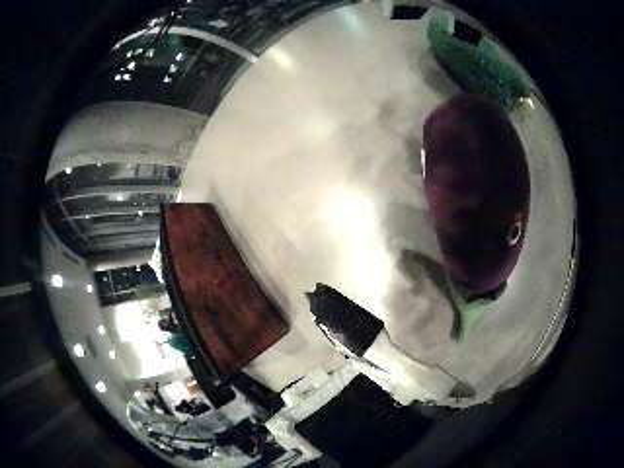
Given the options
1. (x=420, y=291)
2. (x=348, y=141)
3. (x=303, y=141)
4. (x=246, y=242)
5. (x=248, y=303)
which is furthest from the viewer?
(x=246, y=242)

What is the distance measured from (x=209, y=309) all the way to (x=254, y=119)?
0.350 metres

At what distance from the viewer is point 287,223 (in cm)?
20.7

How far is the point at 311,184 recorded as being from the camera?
181mm

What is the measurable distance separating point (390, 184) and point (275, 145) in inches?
7.19

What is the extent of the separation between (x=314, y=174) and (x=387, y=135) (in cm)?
9.6

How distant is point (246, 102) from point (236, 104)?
2.38 inches

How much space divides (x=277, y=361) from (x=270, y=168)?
398mm

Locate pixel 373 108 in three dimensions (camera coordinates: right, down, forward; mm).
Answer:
(73, -141, 128)

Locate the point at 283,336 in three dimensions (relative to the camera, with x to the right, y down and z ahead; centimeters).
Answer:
(-4.4, 17.8, 21.1)

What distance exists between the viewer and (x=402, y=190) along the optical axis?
12.5 cm

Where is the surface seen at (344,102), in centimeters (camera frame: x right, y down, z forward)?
(4.3, -16.4, 14.6)

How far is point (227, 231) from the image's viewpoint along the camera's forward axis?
1.013 ft

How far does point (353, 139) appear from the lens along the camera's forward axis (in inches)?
5.77

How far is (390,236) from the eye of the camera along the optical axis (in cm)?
13.4

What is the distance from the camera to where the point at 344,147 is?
0.154 metres

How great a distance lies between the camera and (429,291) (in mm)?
113

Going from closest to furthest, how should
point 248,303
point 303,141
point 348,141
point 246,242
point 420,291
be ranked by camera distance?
point 420,291 < point 348,141 < point 303,141 < point 248,303 < point 246,242

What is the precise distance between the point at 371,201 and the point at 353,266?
0.072 metres

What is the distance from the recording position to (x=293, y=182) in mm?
197

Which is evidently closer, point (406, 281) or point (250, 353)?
point (406, 281)

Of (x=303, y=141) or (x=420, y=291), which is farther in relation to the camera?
(x=303, y=141)

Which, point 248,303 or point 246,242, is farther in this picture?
point 246,242
